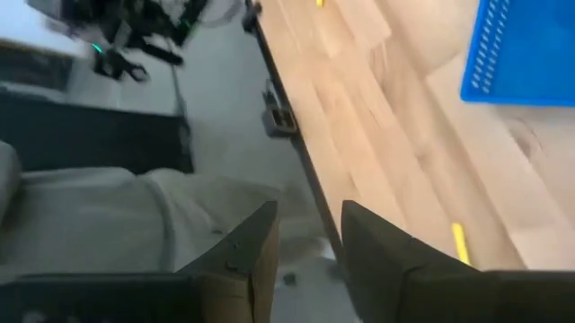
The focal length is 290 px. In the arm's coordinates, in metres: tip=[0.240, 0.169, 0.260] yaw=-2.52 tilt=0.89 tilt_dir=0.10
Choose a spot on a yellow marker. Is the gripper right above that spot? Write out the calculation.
Yellow marker: at (455, 227)
Going straight down, the gripper lands at: (490, 189)
Error right in the image ≈ -0.032 m
Error up in the image ≈ -0.043 m
Image right, in the arm's axes = (cos(yaw), sin(yaw)) = (cos(-2.52), sin(-2.52)) = (-0.813, -0.582)
Image up, in the arm's axes = (-sin(yaw), cos(yaw)) = (0.582, -0.813)
Move = error right * image right + error up * image up = -0.032 * (-0.813, -0.582) + (-0.043) * (0.582, -0.813) = (0.001, 0.054) m
New position = tip + move = (0.240, 0.169) + (0.001, 0.054) = (0.241, 0.223) m
Distance to move = sqrt(0.001^2 + 0.054^2) = 0.054 m
Lined up (within 0.02 m)? 0.054 >= 0.02, so no
